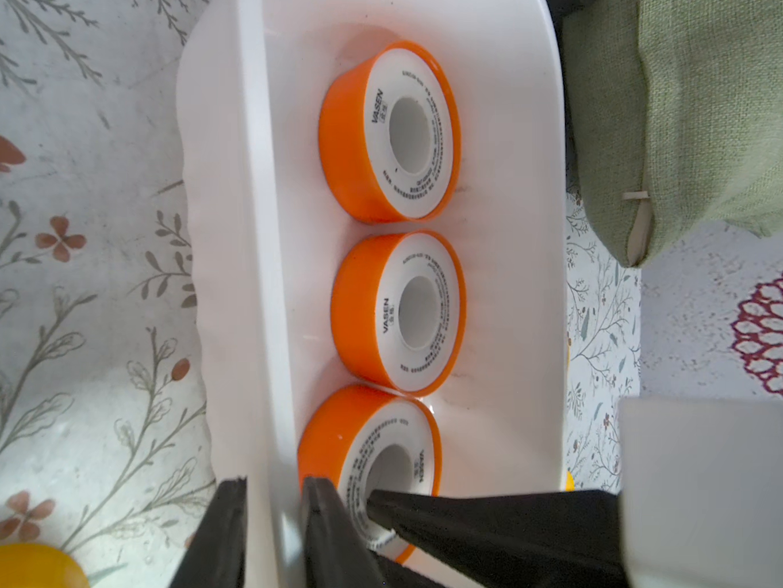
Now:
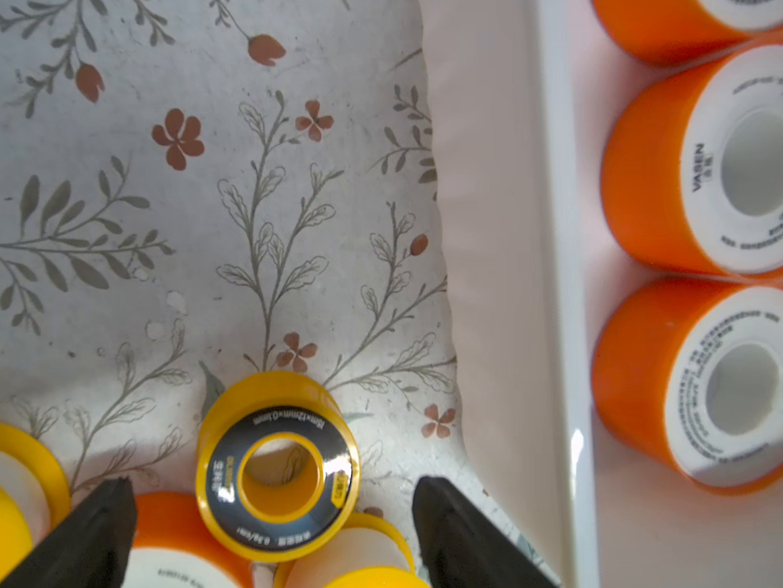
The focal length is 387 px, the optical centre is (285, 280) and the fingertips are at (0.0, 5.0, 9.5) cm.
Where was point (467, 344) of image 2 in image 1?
[222, 464]
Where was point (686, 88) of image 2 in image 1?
[379, 253]
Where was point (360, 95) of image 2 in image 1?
[119, 216]
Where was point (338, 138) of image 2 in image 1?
[92, 259]
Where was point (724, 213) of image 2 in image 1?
[401, 347]
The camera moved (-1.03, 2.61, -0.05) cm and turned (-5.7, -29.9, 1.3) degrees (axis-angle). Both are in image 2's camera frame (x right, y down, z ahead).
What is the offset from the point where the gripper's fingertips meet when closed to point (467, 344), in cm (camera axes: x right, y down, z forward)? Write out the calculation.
In image 1: (222, 464)
Lens distortion: small, but non-square pixels can throw off triangulation
Depth ≈ 12.4 cm
Right of the camera ≈ 5.9 cm
Down from the camera ≈ 1.9 cm
From the fingertips = (right, down, depth) - fingertips = (5.9, 1.9, 12.4) - (0.0, 5.0, 9.5) = (5.9, -3.1, 2.9) cm
Between the fingers? no
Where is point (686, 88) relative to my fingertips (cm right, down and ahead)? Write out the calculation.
In image 1: (379, 253)
Lens distortion: small, but non-square pixels can throw off triangulation
Depth ≈ 11.7 cm
Right of the camera ≈ 12.2 cm
Down from the camera ≈ -5.4 cm
From the fingertips = (right, down, depth) - fingertips = (12.2, -5.4, 11.7) - (0.0, 5.0, 9.5) = (12.2, -10.4, 2.2) cm
Between the fingers? no
